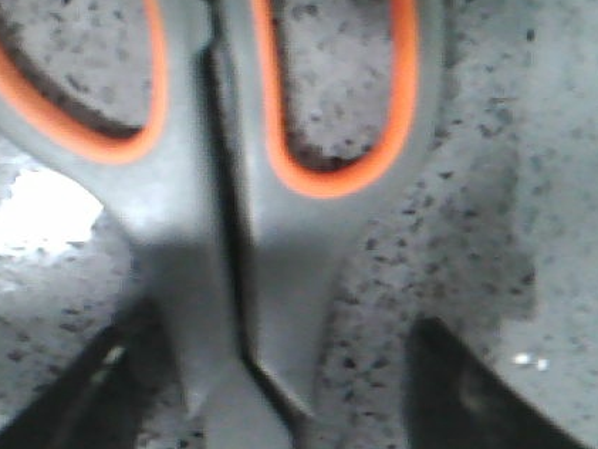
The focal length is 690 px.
between the surface at 303,51 and the surface at 534,411 which is further from camera The surface at 303,51 is deeper.
How far away does the surface at 425,107 sit from the point where this was shot? 4.3 in, roughly.
What depth does the camera see the surface at 206,270 at? Approximately 4.5 in.
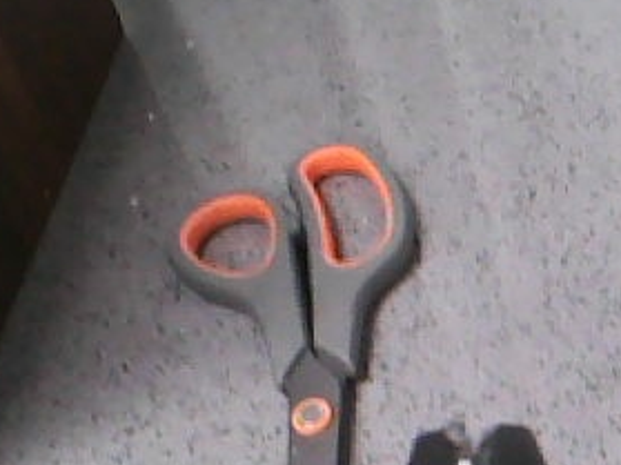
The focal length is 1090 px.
between the surface at 283,337 and the surface at 141,205 which is further from camera The surface at 141,205 is deeper.
How far away does the surface at 301,179 sit from the point where this was shot? 14.6 in, roughly.
What depth does the camera see the surface at 379,390 at? Approximately 12.0 in.
